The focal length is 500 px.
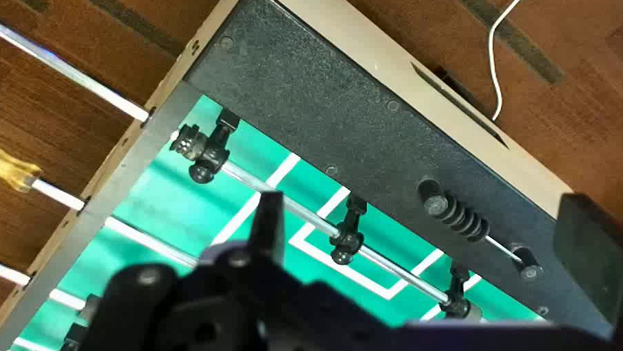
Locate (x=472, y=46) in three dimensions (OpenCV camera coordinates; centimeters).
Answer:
(42.5, -34.1, 130.5)

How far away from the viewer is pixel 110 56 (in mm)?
1320

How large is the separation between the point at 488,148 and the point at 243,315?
2.172 ft

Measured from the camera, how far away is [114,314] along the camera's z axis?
0.099m

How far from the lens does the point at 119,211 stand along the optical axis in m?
0.737

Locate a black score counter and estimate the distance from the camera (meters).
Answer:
(464,222), 0.632 meters

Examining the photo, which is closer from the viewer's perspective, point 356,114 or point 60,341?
point 356,114

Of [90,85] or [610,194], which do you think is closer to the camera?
[90,85]

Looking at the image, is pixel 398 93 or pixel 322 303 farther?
pixel 398 93

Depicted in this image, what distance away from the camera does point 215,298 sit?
0.371ft

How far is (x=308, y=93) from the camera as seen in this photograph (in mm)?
529

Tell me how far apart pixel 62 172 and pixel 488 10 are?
126.9cm

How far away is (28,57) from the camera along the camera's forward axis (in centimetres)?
131.3

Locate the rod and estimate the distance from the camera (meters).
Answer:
[39,52], 0.532 meters

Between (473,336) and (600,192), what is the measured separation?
1.757 metres

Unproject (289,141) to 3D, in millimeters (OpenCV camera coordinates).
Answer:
(-25, -38, 561)

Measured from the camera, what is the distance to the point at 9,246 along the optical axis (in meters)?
1.625

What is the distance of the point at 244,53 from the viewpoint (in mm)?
499

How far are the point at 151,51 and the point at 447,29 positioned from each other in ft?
2.534
